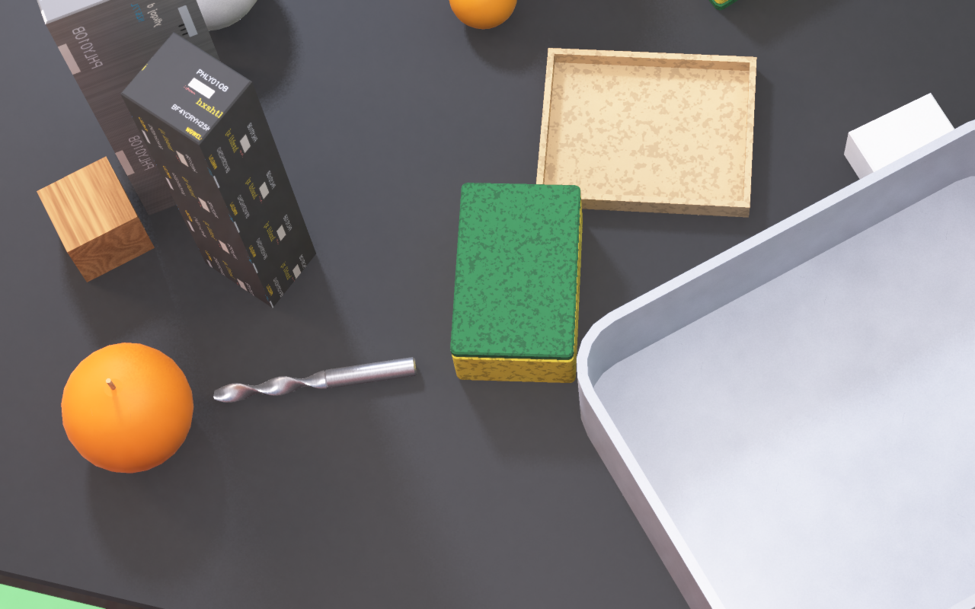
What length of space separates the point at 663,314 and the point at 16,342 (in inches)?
13.71

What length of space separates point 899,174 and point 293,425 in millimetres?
338

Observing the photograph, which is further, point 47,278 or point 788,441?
point 47,278

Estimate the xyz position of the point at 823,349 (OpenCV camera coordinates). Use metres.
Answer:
(0.174, 0.023, 1.053)

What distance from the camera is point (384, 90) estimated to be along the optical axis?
3.716 feet

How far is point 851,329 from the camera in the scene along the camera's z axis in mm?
1056

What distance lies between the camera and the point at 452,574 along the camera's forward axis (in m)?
1.025

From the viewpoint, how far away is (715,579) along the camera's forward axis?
1011mm

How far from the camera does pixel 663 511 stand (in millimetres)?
965

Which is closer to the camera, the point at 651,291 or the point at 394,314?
the point at 651,291

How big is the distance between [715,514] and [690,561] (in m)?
0.074

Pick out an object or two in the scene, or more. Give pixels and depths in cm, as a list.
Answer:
- cube (95,219): 106.9 cm

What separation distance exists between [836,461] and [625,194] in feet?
0.606

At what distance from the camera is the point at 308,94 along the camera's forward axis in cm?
113.5

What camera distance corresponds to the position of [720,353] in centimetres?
105.6

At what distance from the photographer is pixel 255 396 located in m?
1.069

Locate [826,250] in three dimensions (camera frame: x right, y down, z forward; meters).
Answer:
(0.179, -0.028, 1.074)
